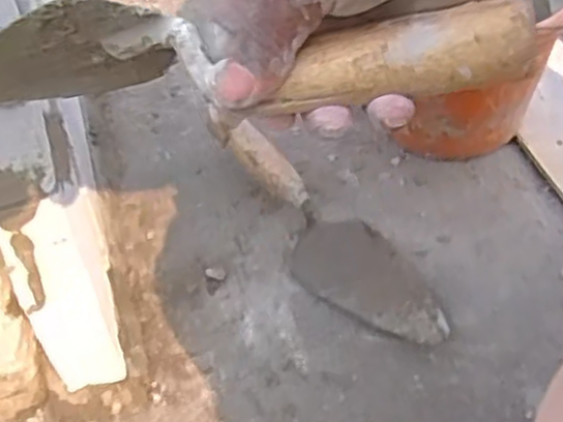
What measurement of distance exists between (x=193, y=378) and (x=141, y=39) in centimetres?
33.2

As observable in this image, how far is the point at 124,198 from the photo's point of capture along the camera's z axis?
0.75 m

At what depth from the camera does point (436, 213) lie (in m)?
0.71

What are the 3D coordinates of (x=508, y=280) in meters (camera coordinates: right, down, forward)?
(0.202, 0.061, 0.660)

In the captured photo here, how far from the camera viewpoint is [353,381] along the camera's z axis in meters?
0.60

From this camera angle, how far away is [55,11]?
0.33m

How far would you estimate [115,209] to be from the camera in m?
0.75

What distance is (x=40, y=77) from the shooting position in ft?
1.22

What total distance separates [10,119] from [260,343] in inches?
11.79

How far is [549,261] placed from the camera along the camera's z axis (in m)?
0.68

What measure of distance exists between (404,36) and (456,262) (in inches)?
16.34

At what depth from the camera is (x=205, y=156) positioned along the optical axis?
2.607 feet

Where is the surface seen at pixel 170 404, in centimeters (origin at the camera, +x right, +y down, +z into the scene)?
(-8.2, 14.8, 59.5)

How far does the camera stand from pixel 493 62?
284 mm

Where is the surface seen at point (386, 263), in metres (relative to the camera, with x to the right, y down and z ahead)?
(0.094, 0.046, 0.668)
